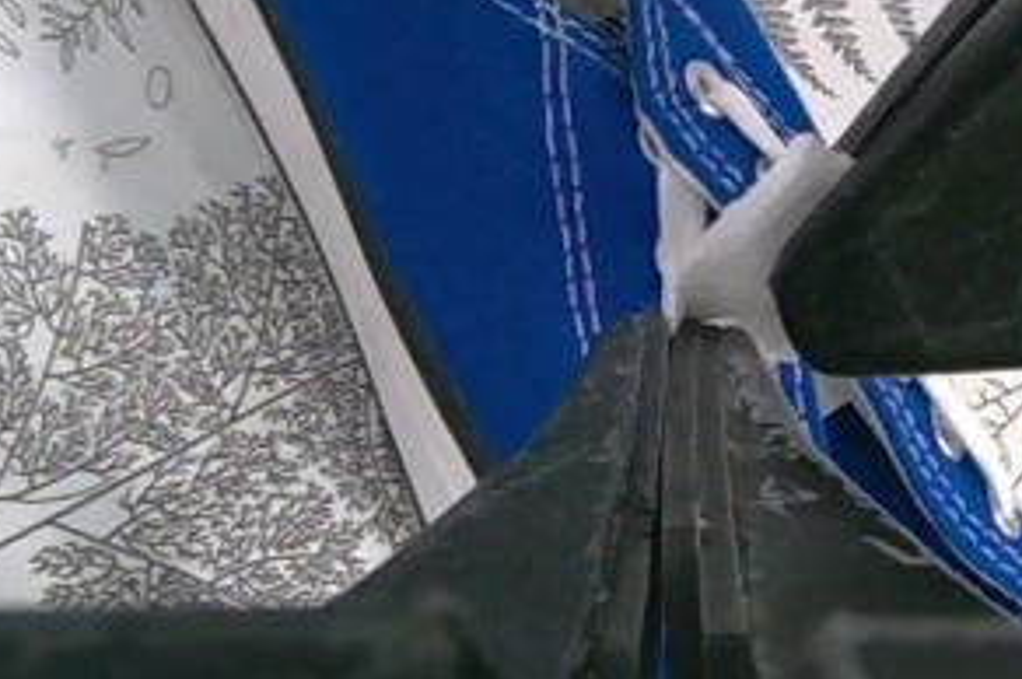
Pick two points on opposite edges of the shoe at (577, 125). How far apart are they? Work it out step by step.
Real size ≈ 7.7 cm
Edges: (328, 258), (761, 28)
Size in the image = √((761 - 328)² + (258 - 28)²) = 490 px
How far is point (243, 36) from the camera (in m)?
0.24
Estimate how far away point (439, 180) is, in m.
0.21
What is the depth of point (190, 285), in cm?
23.4
